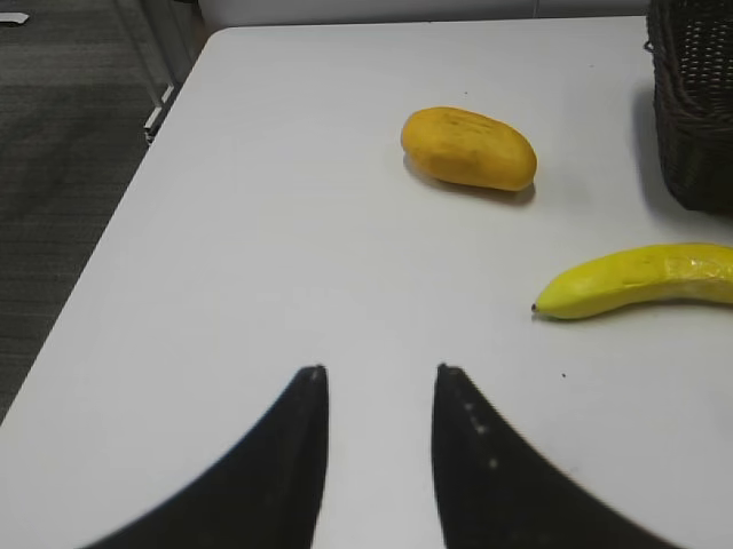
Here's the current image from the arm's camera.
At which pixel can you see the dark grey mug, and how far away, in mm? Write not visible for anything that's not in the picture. not visible
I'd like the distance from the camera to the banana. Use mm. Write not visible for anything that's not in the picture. About 348 millimeters.
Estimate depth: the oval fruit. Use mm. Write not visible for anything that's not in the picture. About 412 millimeters.
